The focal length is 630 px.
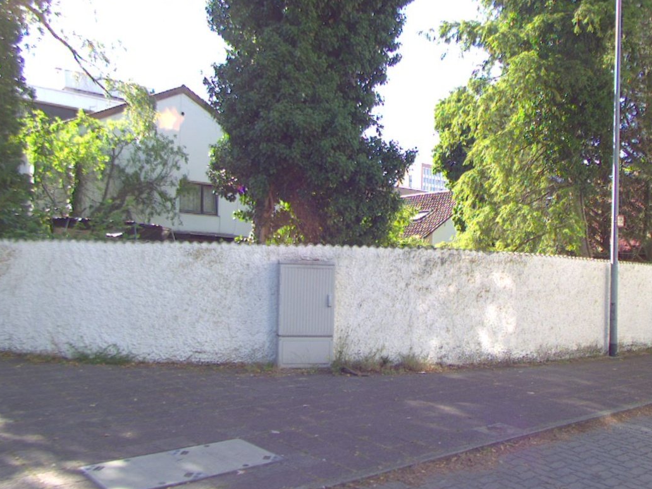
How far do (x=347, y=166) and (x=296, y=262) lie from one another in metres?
1.47

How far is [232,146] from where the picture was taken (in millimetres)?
9592

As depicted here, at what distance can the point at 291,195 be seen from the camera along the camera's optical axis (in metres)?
10.5

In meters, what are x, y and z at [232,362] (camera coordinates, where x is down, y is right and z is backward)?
(1.55, -1.26, -8.51)

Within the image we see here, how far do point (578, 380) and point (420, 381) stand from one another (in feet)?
7.42

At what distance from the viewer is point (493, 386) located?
751cm

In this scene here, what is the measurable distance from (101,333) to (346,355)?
339 centimetres

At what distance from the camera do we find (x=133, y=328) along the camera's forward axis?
8.61 metres

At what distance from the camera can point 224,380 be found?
732 cm

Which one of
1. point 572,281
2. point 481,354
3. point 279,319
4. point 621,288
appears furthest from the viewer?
point 621,288

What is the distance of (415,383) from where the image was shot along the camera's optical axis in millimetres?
7454

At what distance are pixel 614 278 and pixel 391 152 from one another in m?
5.41

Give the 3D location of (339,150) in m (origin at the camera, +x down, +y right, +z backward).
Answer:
(-1.23, 0.20, -8.72)

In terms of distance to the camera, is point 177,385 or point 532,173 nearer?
point 177,385

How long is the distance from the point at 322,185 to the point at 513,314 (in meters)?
3.59

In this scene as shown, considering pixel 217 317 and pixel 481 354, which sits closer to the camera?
pixel 217 317

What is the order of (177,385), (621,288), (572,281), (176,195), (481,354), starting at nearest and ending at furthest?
(177,385) → (481,354) → (572,281) → (621,288) → (176,195)

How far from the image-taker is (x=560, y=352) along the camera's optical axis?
10.4 m

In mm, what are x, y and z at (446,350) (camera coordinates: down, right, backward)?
(1527, 1796, -9228)

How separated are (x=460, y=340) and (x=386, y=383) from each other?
229 cm

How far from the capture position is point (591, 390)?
7463mm

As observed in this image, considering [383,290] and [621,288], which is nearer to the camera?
[383,290]

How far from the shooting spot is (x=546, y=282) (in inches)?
403
